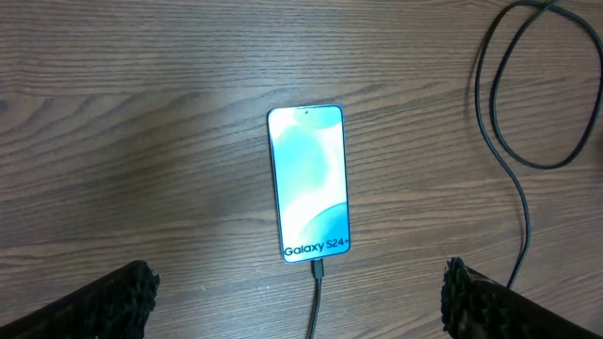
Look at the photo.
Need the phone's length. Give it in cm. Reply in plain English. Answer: I make the phone about 16 cm.
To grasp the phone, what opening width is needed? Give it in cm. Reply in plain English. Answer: roughly 7 cm
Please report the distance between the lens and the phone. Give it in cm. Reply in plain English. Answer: 30 cm from the camera.
